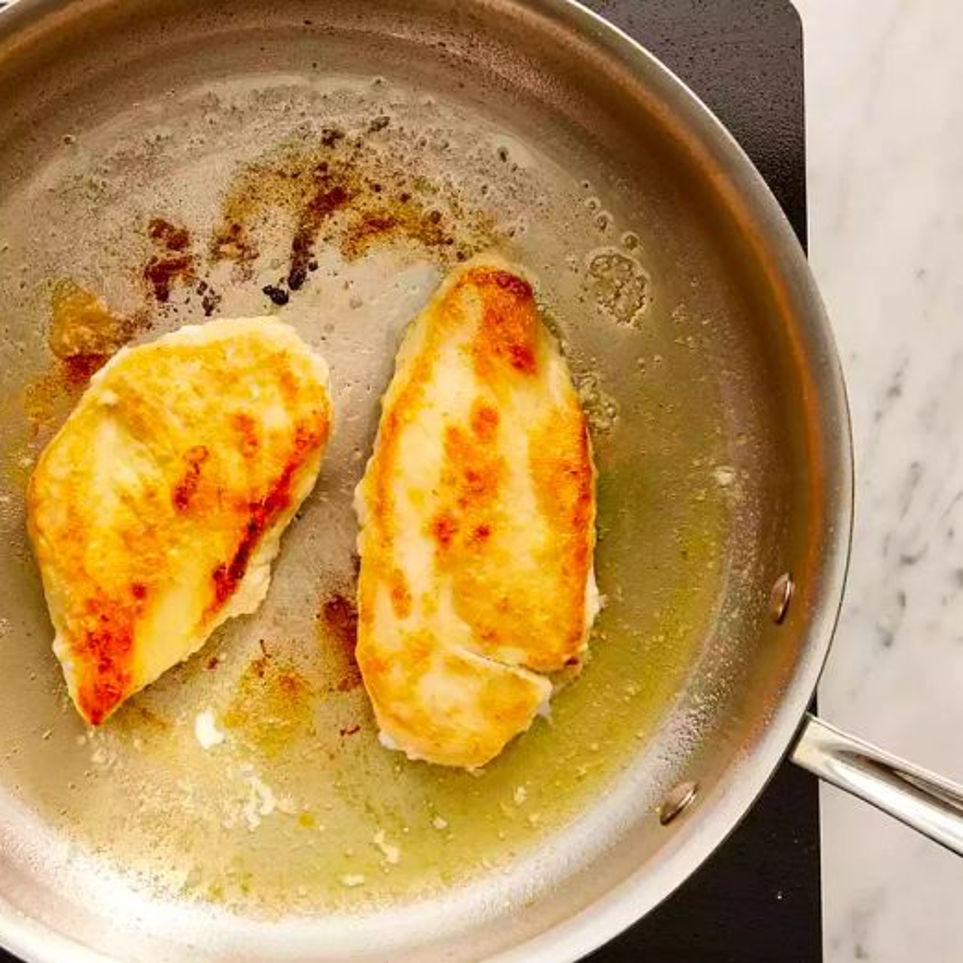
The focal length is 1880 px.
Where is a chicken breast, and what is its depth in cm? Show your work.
Pixel: (475, 525)
Edge pixels: (457, 762), (490, 259)
Size in the image = √((490 − 457)² + (762 − 259)²) = 504 px
Physical size ≈ 15.3 cm
Distance = focal length × physical size / size in the image = 1880 × 15.3 / 504 = 57.1 cm
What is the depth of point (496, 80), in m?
0.588
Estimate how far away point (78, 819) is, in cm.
59.3
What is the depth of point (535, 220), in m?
0.590
